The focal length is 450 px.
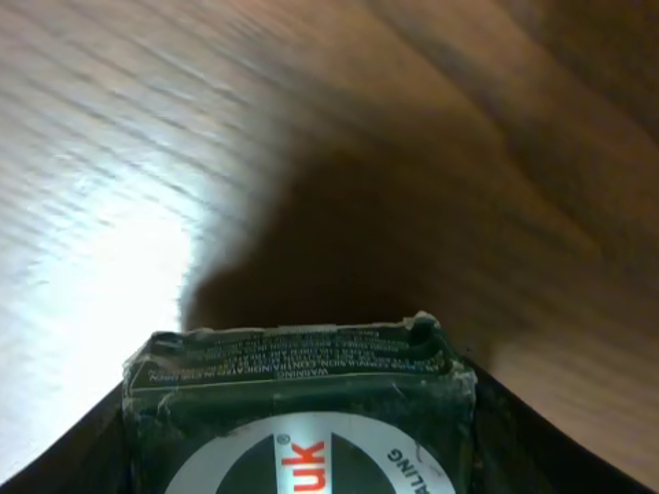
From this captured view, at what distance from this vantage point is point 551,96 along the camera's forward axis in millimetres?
92

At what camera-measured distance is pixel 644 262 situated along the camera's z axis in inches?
4.14

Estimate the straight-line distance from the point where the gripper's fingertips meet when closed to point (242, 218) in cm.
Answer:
4.2

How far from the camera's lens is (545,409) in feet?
0.388

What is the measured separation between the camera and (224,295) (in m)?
0.106

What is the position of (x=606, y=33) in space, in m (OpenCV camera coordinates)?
(0.052, -0.040, 0.089)

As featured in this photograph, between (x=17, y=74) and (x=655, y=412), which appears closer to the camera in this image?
(x=17, y=74)

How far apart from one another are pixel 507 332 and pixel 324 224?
0.051m

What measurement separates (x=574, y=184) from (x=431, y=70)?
0.039 m

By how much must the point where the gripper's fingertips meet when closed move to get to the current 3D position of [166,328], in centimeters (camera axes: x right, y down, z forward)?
(-3.2, -1.4, 1.4)

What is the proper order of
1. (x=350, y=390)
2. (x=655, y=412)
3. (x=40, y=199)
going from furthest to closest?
(x=655, y=412) → (x=40, y=199) → (x=350, y=390)

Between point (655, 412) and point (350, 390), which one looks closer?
point (350, 390)

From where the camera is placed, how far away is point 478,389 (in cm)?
8.2

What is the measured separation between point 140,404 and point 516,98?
90 mm

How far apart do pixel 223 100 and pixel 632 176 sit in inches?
3.40

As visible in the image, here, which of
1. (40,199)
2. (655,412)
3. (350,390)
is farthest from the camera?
(655,412)

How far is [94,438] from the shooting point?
0.216 feet

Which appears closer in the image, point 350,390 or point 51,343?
point 350,390

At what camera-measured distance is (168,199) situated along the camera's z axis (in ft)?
0.319

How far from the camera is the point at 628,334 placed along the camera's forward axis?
0.365ft

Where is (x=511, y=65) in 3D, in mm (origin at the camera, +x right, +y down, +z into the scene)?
(35, -36, 90)

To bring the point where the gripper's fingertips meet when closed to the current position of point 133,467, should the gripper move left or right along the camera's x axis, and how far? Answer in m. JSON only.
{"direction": "left", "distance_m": 0.023}

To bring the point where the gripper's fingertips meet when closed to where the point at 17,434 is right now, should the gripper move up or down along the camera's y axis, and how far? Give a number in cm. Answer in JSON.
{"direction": "down", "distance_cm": 2.0}

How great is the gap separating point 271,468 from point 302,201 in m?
0.053

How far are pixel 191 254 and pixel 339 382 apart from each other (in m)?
0.049

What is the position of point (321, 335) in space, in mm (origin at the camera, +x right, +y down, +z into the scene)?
(-2, 17, 84)

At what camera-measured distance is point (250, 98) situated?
0.090 metres
